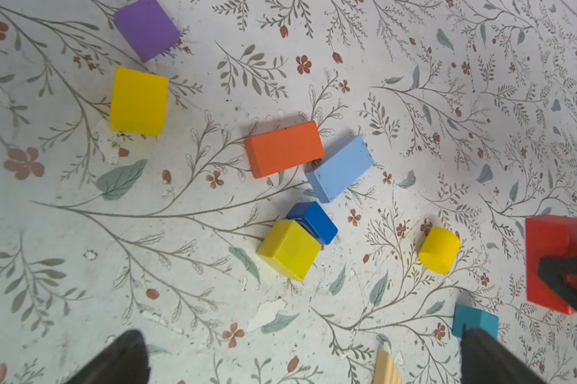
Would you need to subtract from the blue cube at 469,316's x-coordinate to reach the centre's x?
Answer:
Yes.
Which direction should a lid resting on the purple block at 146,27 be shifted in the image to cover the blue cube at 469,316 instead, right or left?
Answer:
Right.
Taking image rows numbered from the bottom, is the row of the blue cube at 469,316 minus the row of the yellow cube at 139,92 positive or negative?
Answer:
Negative.
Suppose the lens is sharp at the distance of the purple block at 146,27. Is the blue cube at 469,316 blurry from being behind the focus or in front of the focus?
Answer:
Behind the focus.
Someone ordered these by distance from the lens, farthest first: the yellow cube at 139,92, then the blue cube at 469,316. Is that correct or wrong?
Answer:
Wrong.
